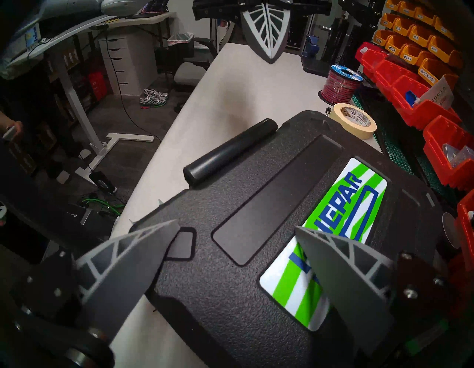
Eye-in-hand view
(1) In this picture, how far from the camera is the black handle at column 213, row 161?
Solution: 0.145 m
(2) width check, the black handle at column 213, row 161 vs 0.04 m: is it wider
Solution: no
